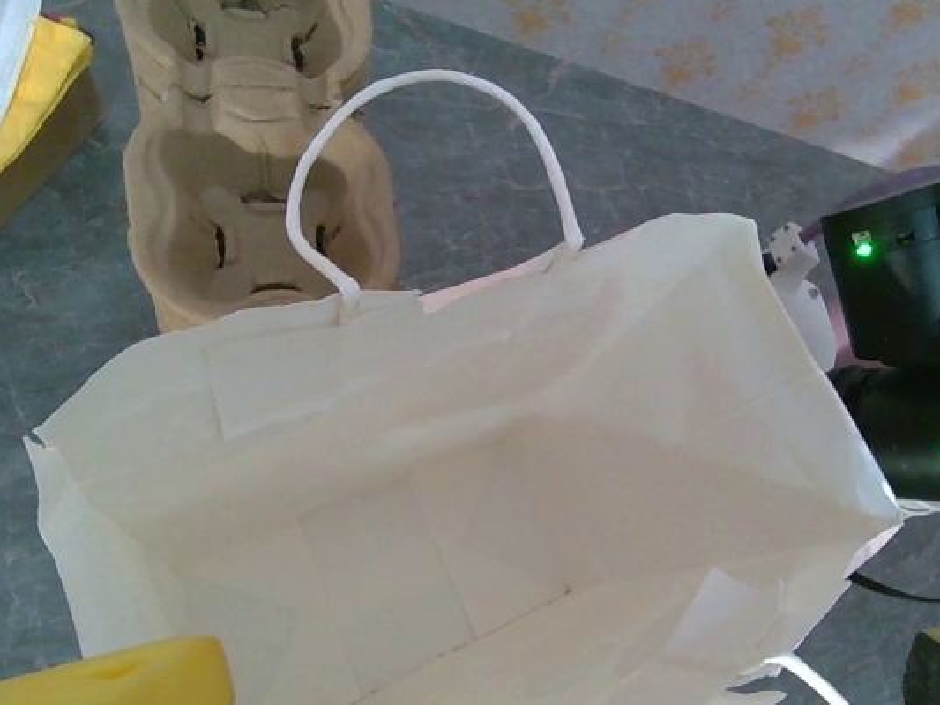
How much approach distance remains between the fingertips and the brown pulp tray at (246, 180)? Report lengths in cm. About 26.8 centimeters along the axis.
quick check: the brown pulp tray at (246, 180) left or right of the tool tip Left, judging by the image.
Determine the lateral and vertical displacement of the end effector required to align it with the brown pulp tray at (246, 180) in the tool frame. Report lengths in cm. It's 15.0 centimeters left and 2.8 centimeters up in the gripper's frame.
